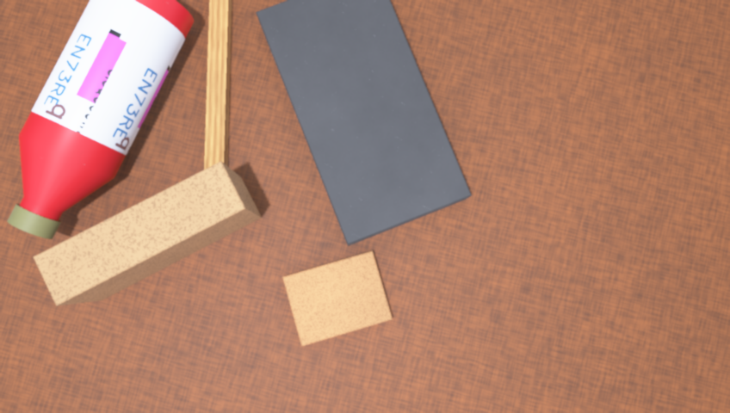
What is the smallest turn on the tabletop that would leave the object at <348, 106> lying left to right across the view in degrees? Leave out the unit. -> 68
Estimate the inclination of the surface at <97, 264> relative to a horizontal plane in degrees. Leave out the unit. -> 0
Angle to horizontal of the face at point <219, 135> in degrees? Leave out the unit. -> 0
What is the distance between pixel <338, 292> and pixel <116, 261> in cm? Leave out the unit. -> 15.0
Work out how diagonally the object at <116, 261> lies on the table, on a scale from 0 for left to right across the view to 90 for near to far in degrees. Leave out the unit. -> 28
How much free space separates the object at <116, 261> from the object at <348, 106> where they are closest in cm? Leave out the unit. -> 5.1
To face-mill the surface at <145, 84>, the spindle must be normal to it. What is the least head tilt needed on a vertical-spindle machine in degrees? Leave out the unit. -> 69
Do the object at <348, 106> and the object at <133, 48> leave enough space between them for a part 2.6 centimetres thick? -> Yes
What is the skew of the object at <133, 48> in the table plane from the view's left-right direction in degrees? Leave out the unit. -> 65
